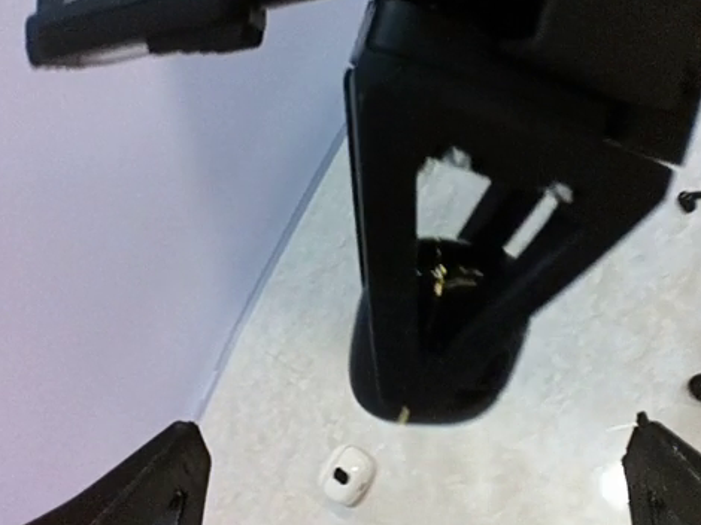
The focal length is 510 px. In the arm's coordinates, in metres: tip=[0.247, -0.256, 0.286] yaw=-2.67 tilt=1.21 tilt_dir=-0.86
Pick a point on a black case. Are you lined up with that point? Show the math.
Black case: pixel (433, 375)
Where the gripper would land if it went straight down: (638, 509)
Error right in the image ≈ -0.001 m
Error up in the image ≈ 0.022 m
Image right, in the arm's axes = (cos(yaw), sin(yaw)) = (cos(-2.67), sin(-2.67)) = (-0.891, -0.454)
Image up, in the arm's axes = (-sin(yaw), cos(yaw)) = (0.454, -0.891)
Move = error right × image right + error up × image up = -0.001 × (-0.891, -0.454) + 0.022 × (0.454, -0.891) = (0.011, -0.019) m
Goal = tip + move = (0.247, -0.256) + (0.011, -0.019) = (0.258, -0.275) m
Length of the move = √(0.011² + (-0.019)²) = 0.022 m
Lined up (within 0.02 m)? 0.022 ≥ 0.02, so no
